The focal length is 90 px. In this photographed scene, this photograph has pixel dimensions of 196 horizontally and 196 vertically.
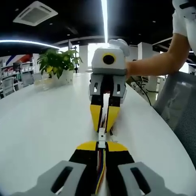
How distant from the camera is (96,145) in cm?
10.0

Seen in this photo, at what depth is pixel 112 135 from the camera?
170 millimetres

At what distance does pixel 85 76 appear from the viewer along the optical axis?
1.184m

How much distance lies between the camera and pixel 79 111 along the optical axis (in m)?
0.269

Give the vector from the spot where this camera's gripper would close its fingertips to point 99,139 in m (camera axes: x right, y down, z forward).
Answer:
(-0.002, 0.006, -0.005)

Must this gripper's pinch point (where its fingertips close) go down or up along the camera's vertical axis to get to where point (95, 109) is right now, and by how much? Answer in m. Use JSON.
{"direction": "up", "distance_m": 0.035}

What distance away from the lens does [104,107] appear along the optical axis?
11.38 inches

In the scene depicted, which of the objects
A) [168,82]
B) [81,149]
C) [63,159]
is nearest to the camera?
[81,149]

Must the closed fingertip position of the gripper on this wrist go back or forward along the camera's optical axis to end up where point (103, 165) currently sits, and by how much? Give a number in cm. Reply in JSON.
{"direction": "back", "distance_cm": 3.7}

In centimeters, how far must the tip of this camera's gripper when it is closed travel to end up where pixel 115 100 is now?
7.0

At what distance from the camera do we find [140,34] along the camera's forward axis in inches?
128.47

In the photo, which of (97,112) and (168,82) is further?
(168,82)

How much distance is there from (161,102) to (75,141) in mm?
310

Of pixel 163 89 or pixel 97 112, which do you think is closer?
pixel 97 112

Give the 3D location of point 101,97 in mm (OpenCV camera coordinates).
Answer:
(8, 0, 175)

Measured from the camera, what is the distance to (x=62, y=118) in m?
0.232

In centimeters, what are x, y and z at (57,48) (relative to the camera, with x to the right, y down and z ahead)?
(-298.2, -364.2, 506.4)

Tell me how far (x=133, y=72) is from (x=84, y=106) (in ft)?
0.686

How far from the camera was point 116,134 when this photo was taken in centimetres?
17.3

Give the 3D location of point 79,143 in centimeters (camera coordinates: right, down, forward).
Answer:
(-3.7, 8.8, 15.1)

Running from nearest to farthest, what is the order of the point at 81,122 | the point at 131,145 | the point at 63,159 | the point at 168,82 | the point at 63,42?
the point at 63,159, the point at 131,145, the point at 81,122, the point at 168,82, the point at 63,42

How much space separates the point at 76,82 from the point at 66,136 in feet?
2.128

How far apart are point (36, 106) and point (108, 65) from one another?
33.5 centimetres

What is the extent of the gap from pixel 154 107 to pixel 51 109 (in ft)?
1.295

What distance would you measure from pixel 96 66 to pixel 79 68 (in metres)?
5.770

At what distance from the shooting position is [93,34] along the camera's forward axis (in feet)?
13.419

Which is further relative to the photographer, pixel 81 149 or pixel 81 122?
pixel 81 122
